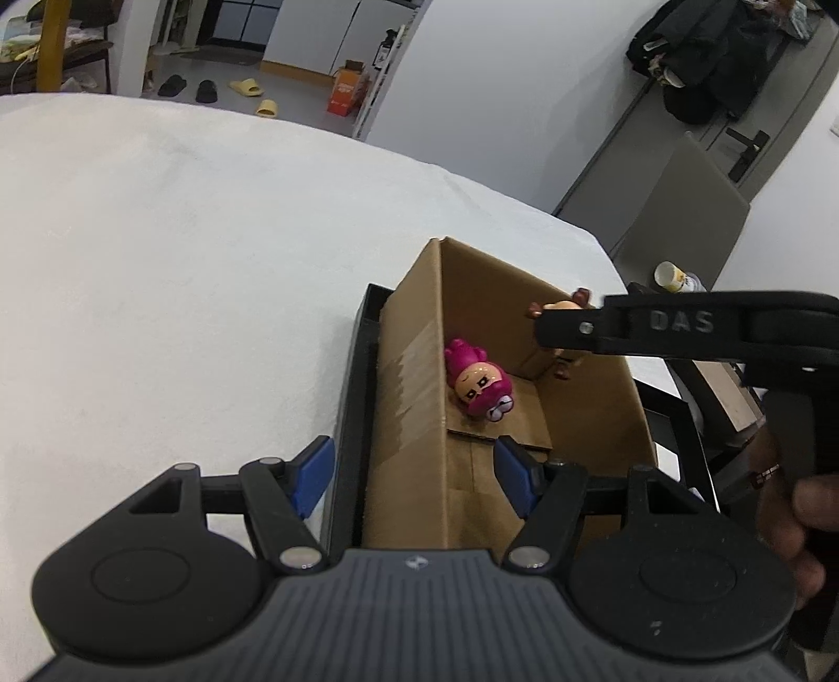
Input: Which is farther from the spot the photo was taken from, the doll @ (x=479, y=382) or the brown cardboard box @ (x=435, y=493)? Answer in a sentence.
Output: Looking at the doll @ (x=479, y=382) and the brown cardboard box @ (x=435, y=493), the one further back is the doll.
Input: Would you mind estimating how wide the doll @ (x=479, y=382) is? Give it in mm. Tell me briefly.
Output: Measured across, the doll @ (x=479, y=382) comes to 35 mm.
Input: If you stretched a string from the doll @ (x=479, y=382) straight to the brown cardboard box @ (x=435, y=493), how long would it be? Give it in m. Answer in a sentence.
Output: Measured point to point, the doll @ (x=479, y=382) and the brown cardboard box @ (x=435, y=493) are 0.134 m apart.
